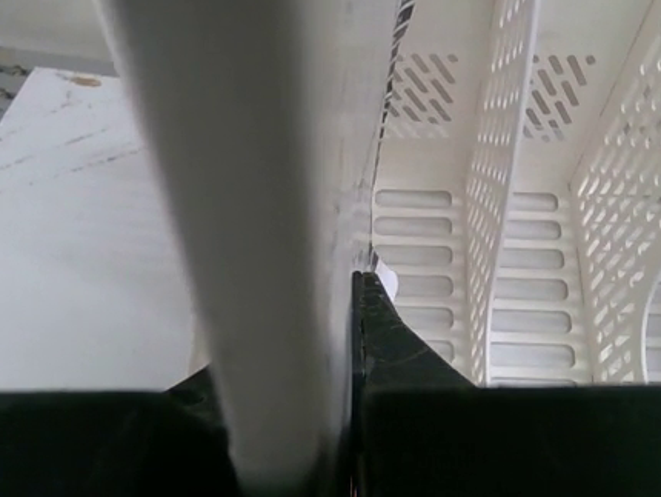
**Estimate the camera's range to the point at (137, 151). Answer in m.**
around 0.511 metres

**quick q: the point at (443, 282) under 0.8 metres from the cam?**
yes

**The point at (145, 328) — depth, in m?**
around 0.439 metres

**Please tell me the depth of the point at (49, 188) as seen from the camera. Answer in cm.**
around 50.3 centimetres

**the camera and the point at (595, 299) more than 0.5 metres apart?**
no

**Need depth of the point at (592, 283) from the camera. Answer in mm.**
around 383 millimetres

